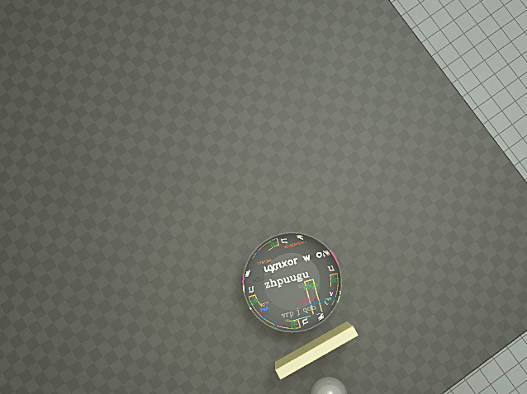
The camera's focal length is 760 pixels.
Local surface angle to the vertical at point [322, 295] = 53 degrees
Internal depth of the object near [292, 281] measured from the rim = 2.8 cm
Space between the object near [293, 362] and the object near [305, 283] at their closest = 1.5 cm
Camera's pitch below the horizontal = 85 degrees
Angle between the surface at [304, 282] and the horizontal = 0 degrees
